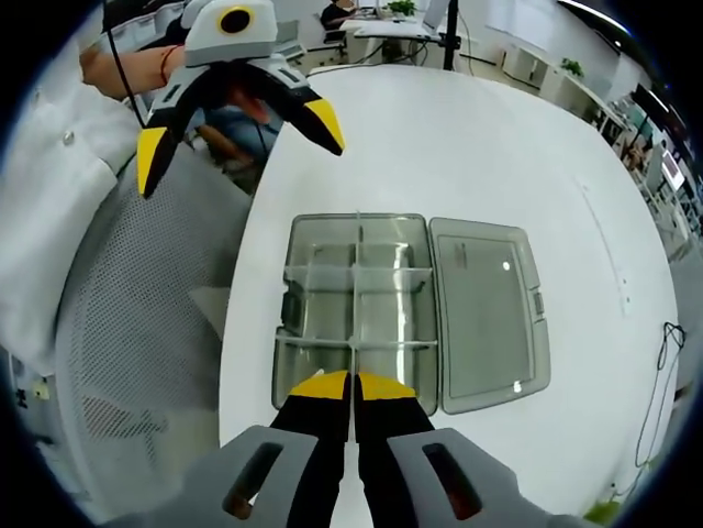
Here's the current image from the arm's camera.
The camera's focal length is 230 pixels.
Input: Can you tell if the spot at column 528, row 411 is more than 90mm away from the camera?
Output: yes
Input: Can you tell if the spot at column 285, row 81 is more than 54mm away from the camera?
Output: yes
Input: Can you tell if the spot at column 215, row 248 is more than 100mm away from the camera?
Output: yes
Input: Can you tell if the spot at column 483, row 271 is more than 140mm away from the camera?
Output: yes
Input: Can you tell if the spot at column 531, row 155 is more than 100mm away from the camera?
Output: yes
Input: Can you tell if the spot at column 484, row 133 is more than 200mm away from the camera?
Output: yes
